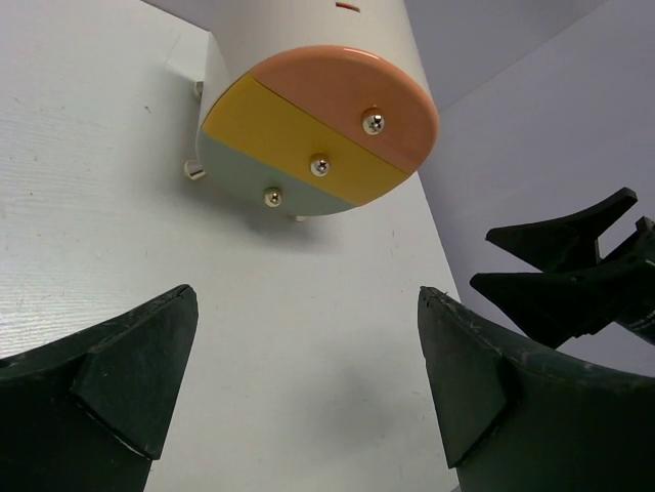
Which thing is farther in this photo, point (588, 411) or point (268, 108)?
point (268, 108)

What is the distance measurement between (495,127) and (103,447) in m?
0.895

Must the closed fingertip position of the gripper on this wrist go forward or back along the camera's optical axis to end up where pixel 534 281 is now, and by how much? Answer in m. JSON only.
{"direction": "forward", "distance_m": 0.157}

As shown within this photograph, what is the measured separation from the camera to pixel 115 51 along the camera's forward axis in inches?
17.81

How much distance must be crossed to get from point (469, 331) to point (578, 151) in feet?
2.552

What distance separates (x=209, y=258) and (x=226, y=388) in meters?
0.138

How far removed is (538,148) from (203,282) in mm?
680

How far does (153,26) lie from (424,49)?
46.4 centimetres

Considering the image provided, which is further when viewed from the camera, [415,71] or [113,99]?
[113,99]

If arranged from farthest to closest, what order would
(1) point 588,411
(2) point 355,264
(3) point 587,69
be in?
(3) point 587,69, (2) point 355,264, (1) point 588,411

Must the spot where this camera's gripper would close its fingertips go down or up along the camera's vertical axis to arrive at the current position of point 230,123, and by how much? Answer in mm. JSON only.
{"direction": "up", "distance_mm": 130}

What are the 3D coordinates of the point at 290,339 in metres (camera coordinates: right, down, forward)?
(-0.035, 0.106, 0.476)

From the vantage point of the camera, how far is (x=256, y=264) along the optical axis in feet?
1.581

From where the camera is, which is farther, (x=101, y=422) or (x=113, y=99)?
(x=113, y=99)

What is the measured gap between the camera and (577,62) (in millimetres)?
723

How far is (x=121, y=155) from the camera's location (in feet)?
1.354

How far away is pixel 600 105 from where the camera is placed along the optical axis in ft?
2.282

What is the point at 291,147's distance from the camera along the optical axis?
1.281 feet

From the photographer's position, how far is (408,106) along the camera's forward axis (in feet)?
1.158

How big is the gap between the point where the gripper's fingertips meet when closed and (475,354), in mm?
71

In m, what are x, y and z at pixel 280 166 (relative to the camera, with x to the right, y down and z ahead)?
(-0.040, -0.086, 0.417)

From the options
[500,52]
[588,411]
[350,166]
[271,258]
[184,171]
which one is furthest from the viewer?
[500,52]

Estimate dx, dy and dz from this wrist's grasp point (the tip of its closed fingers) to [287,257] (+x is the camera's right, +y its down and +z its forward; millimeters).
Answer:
(-37, -7, 372)

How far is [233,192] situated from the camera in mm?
463

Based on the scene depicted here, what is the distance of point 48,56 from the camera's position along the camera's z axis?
397 millimetres

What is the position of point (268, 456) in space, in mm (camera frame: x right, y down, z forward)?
(-52, 209, 404)

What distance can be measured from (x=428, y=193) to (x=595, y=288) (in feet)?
2.203
